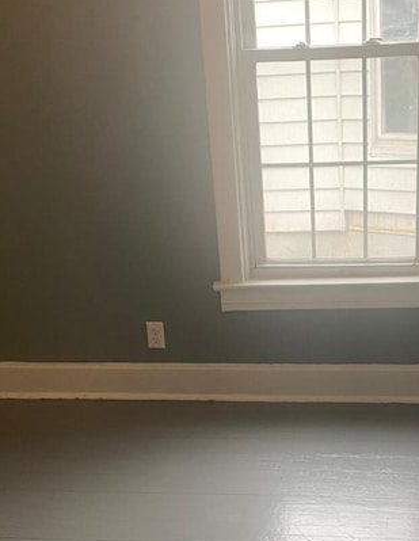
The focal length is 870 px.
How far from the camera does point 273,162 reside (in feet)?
10.5

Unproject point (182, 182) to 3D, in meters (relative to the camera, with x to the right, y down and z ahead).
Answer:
(-0.09, -0.31, 3.22)

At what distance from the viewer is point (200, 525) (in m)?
2.55

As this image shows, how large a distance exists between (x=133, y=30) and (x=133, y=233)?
710mm

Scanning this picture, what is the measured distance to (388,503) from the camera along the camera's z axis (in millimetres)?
2563

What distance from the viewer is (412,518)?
2.47 metres

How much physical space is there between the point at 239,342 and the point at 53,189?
0.89 m

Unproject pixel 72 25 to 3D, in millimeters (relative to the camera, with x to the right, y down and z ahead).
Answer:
(-464, -835, 3144)

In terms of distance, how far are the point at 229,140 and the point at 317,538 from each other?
143 centimetres

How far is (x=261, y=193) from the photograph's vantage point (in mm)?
3243

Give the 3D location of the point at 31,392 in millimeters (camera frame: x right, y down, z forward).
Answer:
(-716, 496, 3556)

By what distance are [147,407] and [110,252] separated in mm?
609

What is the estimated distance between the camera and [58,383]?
3.52 metres

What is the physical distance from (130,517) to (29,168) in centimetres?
138

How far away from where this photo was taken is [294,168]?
10.5ft

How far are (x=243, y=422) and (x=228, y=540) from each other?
0.75m

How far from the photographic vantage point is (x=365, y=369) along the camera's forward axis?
3240 mm

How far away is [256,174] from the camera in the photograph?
10.6ft
